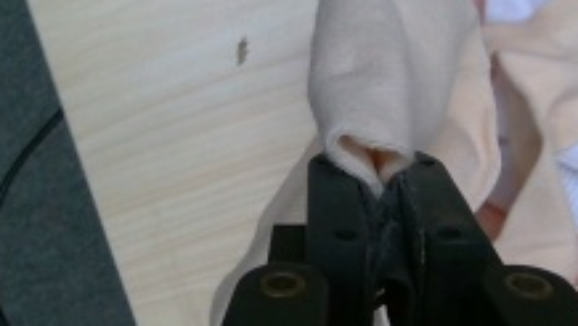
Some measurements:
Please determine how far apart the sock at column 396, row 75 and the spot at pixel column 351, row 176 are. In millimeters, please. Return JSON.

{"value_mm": 25}

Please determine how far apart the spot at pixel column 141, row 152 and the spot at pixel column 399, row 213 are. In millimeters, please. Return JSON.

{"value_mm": 261}

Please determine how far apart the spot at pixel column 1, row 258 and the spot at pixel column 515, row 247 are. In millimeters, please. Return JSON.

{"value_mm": 989}

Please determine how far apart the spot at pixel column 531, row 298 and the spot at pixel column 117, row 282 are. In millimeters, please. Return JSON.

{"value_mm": 993}

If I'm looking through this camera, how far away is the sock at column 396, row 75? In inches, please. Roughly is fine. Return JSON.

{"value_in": 5}

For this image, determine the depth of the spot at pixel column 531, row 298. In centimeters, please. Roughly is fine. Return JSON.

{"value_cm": 7}

